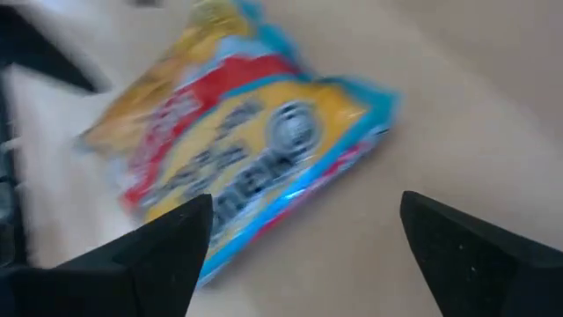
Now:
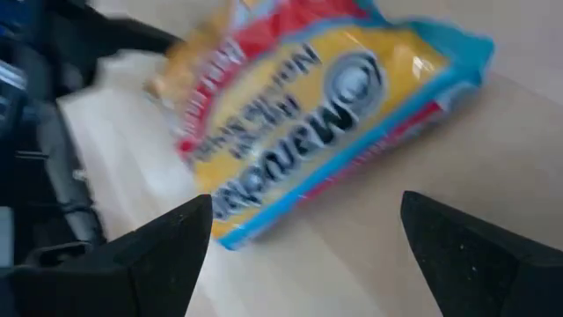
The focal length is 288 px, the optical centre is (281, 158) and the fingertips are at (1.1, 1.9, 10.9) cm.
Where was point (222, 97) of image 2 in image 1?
[174, 145]
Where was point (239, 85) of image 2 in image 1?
[190, 134]
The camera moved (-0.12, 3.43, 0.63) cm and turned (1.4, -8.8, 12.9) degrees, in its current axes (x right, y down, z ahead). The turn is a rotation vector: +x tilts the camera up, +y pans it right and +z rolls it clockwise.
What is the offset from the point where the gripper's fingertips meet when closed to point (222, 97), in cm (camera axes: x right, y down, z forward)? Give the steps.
Match in image 1: (174, 145)
Lens distortion: small
Corrected for the turn = (174, 145) rotated by (-1.4, 8.8, -12.9) degrees = (222, 171)
Shift in y = 171 - 97 = 74 px
Pixels from centre = 171 - 158 = 13 px
Depth = (focal length * move down - pixels from centre * move ahead) / shift = (288 * 3.43 - 13 * 0.63) / 74 = (987.84 - 8.19) / 74 = 979.65 / 74 = 13.2 cm
Right of the camera = (x - centre x) * depth / focal length = (222 - 281) * 13.2 / 288 = -2.7 cm
Down from the camera = (y - centre y) * depth / focal length = (97 - 158) * 13.2 / 288 = -2.8 cm
From the fingertips = (right, down, depth) - fingertips = (-2.7, -2.8, 13.2) - (1.1, 1.9, 10.9) = (-3.8, -4.7, 2.3) cm
Between the fingers? no
